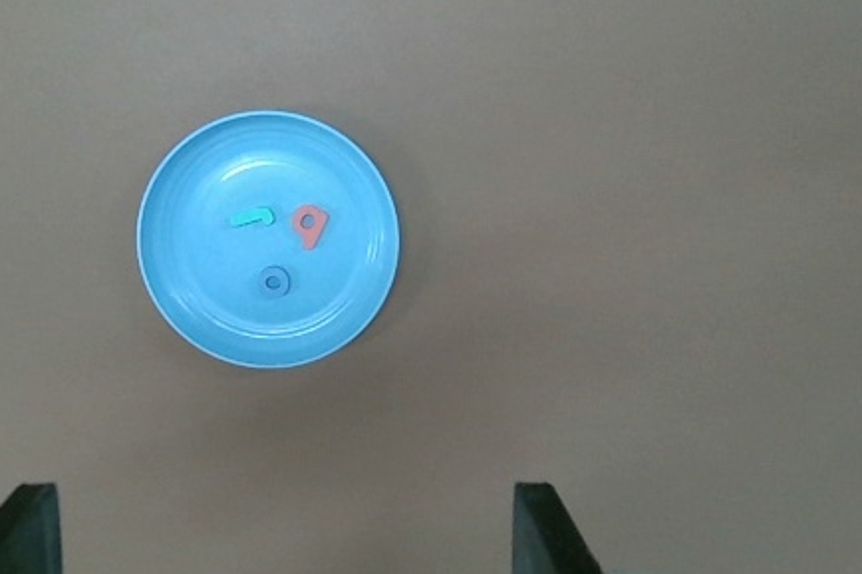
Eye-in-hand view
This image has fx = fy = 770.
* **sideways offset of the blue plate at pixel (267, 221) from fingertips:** Left 45 mm.
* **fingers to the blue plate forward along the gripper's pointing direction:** 434 mm.
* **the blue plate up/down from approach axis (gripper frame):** Up 15 mm.
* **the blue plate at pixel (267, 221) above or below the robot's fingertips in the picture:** Above.
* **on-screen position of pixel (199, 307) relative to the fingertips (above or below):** Above.
